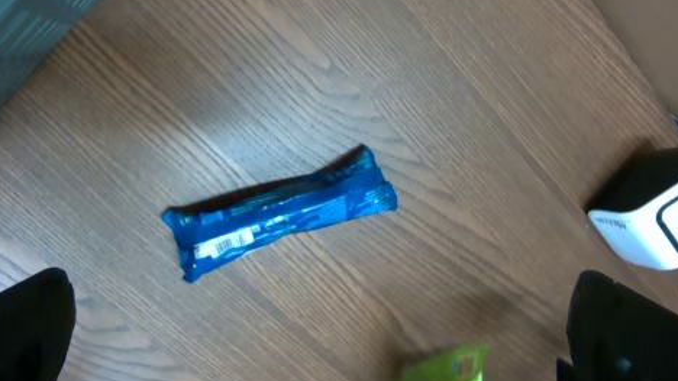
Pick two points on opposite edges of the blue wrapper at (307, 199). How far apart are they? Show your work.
Real span ≈ 18.1 cm
Endpoints: (178, 246), (382, 173)
Apparent span = sqrt((382 - 178)^2 + (246 - 173)^2) = 217 px
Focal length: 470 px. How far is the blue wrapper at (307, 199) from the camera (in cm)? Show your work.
Depth = focal length * real span / apparent span = 470 * 18.1 / 217 = 39.2 cm
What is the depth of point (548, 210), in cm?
50.5
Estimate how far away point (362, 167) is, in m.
0.419
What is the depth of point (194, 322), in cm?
41.1
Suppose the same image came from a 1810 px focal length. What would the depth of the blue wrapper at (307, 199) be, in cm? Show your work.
Depth = focal length * real span / apparent span = 1810 * 18.1 / 217 = 151.0 cm
